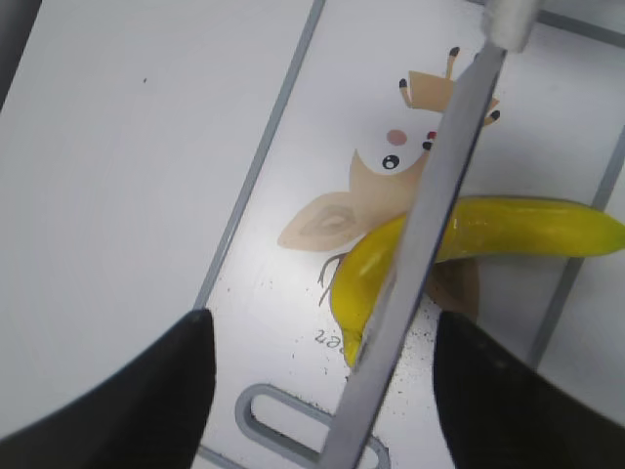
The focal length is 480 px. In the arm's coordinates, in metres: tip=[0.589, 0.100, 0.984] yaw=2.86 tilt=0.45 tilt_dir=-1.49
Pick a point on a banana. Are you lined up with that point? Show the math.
Banana: at (486, 225)
Where the gripper would land: (367, 291)
Error right in the picture ≈ 0.067 m
Error up in the picture ≈ 0.040 m
Picture right, in the arm's axes = (cos(yaw), sin(yaw)) = (cos(2.86), sin(2.86)) = (-0.961, 0.278)
Picture up, in the arm's axes = (-sin(yaw), cos(yaw)) = (-0.278, -0.961)
Move = error right · picture right + error up · picture up = 0.067 · (-0.961, 0.278) + 0.040 · (-0.278, -0.961) = (-0.076, -0.020) m
Target = tip + move = (0.589, 0.100) + (-0.076, -0.020) = (0.513, 0.080) m
Distance to move = √((-0.076)² + (-0.020)²) = 0.079 m
Lined up (within 0.02 m)? 0.079 ≥ 0.02, so no
